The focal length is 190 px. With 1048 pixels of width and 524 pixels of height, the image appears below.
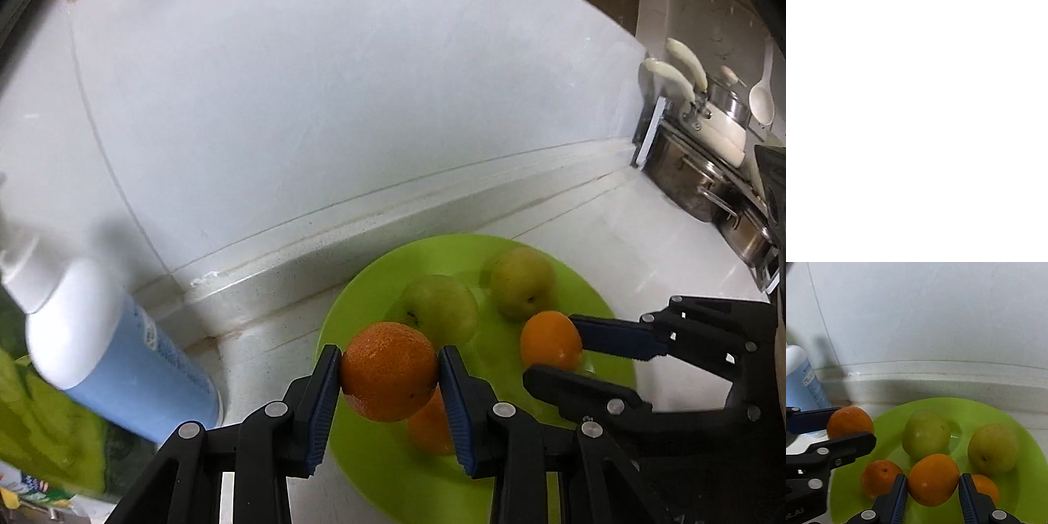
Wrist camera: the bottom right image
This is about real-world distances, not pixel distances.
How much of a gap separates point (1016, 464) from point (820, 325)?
0.30 m

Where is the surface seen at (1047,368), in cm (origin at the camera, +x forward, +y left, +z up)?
(19.9, -16.1, 3.8)

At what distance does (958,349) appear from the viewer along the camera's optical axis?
0.22 metres

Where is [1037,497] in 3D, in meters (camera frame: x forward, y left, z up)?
(0.127, -0.108, -0.089)

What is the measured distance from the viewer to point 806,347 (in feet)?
0.87

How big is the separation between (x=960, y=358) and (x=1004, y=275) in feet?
0.38

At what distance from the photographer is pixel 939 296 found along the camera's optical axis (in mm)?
185

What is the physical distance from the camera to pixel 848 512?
147 millimetres

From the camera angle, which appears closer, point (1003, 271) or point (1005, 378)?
point (1003, 271)

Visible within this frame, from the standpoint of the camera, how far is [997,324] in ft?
0.62

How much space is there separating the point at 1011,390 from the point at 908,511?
18.4 cm

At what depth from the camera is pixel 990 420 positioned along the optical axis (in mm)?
207

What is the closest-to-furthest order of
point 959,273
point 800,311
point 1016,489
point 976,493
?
point 976,493 < point 1016,489 < point 959,273 < point 800,311

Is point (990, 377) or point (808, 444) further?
point (808, 444)

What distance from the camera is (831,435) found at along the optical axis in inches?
5.59

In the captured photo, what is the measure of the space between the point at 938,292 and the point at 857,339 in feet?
0.40

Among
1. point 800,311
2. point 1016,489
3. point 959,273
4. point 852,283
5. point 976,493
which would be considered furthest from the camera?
point 800,311

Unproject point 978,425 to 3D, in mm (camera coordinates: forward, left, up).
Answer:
(208, -71, -36)

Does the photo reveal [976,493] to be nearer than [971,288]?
Yes

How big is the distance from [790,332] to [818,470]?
26.2cm

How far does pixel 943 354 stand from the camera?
230mm

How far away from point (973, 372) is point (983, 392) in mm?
29

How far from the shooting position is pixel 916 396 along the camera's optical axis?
264 millimetres
